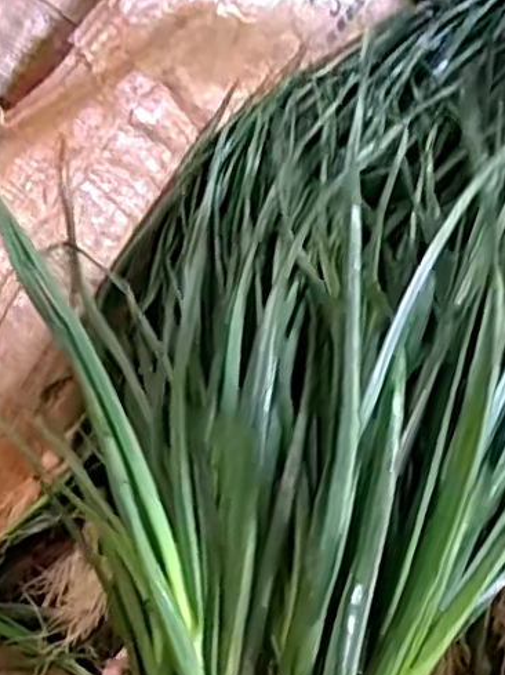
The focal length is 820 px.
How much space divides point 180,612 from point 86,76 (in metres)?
0.347

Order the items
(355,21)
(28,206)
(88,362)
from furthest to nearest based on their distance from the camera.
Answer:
(355,21) → (28,206) → (88,362)

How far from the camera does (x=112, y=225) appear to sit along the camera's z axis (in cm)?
56.1

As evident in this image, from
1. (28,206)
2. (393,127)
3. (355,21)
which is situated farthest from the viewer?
(355,21)

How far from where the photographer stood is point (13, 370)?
0.516 meters

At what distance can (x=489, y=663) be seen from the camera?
39.6 cm

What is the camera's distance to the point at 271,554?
33.5cm

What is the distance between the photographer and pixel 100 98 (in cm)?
54.2

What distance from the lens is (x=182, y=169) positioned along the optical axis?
58.7cm

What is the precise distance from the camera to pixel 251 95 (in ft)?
2.002

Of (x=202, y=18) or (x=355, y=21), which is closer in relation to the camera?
(x=202, y=18)

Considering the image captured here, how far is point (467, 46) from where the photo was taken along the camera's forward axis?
2.118ft

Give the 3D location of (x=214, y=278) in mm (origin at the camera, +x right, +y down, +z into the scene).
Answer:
(-25, -36, 531)

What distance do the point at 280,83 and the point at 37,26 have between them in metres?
0.175

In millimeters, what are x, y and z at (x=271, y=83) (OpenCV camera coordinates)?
(12, -177, 616)

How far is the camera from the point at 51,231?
1.757 feet

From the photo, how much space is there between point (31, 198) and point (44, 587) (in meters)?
0.243

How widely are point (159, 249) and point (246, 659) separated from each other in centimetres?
32.6

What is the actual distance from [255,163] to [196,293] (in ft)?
0.431

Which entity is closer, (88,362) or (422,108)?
(88,362)

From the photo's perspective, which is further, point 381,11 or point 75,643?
point 381,11

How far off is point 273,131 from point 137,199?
0.110 meters

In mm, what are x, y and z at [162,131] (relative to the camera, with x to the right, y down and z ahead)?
(-62, -136, 574)
